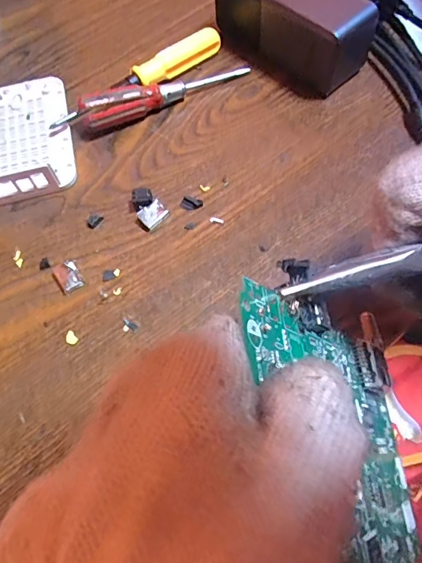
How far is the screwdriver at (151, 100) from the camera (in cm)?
35.3
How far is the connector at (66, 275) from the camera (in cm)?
29.5
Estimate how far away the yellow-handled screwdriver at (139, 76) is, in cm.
36.8
